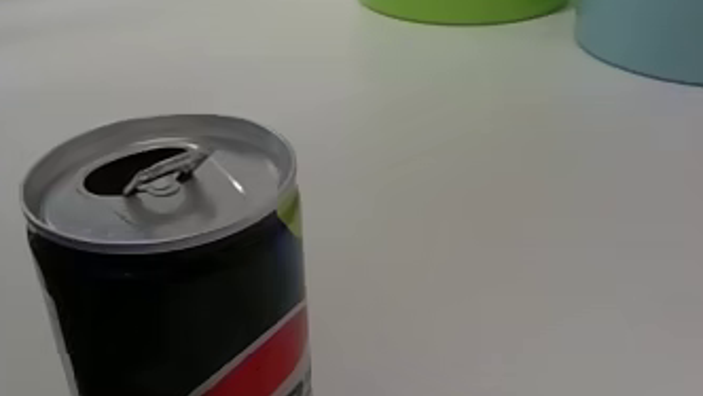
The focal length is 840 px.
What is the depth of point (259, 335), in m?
0.155
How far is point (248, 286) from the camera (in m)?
0.149
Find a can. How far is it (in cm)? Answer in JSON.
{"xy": [174, 286], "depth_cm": 14.2}
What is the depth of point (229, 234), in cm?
14.2
